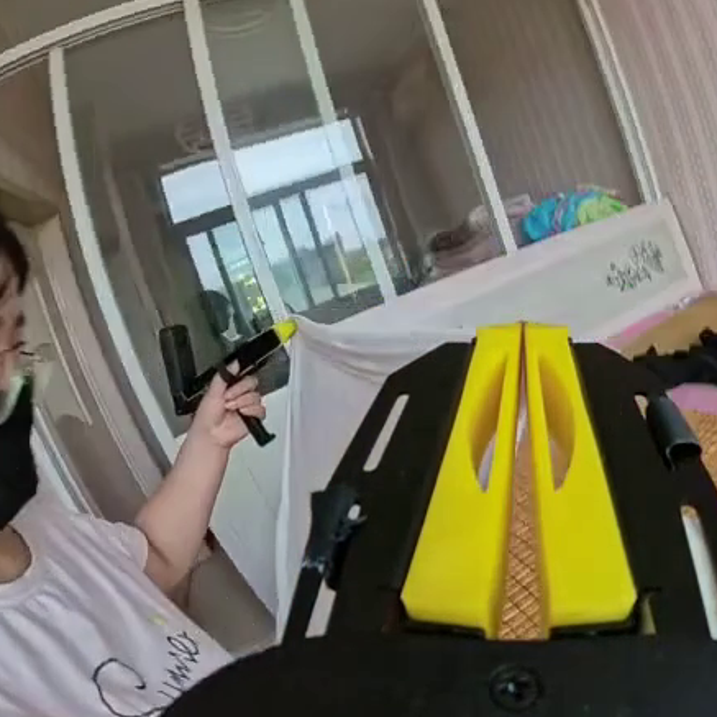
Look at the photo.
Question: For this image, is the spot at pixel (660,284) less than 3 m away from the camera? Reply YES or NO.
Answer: YES

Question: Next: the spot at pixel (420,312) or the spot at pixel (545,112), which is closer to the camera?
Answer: spot at pixel (420,312)

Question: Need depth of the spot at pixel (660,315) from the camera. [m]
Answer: 1.65

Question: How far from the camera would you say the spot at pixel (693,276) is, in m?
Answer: 1.74

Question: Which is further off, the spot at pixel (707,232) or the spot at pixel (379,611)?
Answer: spot at pixel (707,232)

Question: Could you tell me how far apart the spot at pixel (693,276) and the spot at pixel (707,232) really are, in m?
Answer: 0.26

